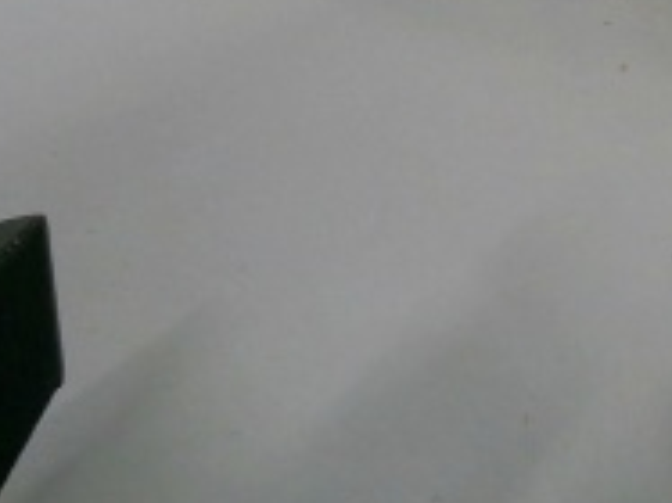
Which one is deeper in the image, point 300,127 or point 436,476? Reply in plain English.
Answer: point 300,127
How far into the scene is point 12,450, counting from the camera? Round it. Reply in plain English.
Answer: Its depth is about 3 inches.
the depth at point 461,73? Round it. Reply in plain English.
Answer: Roughly 6 inches.
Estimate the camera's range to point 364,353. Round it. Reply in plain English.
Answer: Close to 5 inches.
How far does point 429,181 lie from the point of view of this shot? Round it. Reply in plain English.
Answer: Approximately 6 inches.
